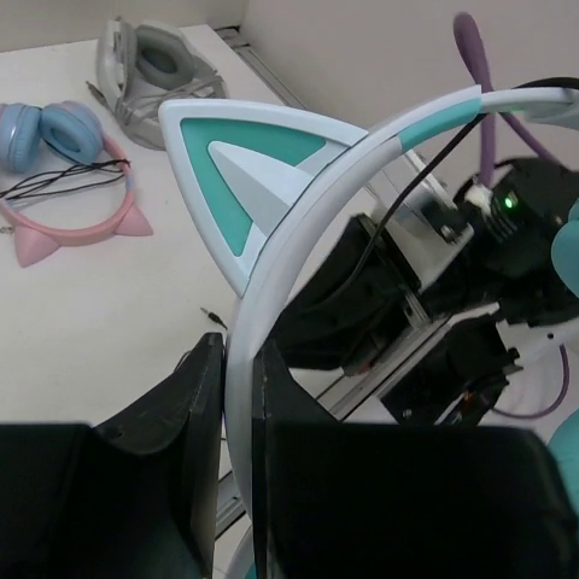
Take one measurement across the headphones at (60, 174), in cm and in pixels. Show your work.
Physical size ≈ 18.7 cm
Edge pixels: (43, 107), (79, 245)
Size in the image = √((79 - 43)² + (245 - 107)²) = 143 px
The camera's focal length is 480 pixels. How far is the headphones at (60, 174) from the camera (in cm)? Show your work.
Depth = focal length × physical size / size in the image = 480 × 18.7 / 143 = 62.8 cm
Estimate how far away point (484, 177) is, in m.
0.302
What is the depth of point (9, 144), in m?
0.564
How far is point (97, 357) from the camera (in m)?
0.532
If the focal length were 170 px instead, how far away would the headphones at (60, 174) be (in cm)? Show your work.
Depth = focal length × physical size / size in the image = 170 × 18.7 / 143 = 22.2 cm
